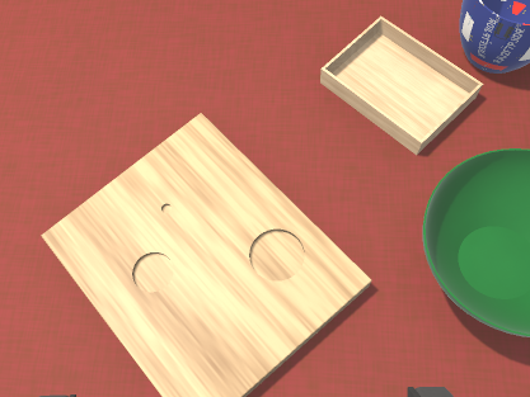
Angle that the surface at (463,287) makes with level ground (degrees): 42 deg
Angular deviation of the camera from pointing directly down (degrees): 25 deg
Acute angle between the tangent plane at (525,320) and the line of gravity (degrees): 40 deg
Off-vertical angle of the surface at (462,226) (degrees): 48 deg
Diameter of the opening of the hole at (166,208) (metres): 0.008 meters
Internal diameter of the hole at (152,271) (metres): 0.032 meters
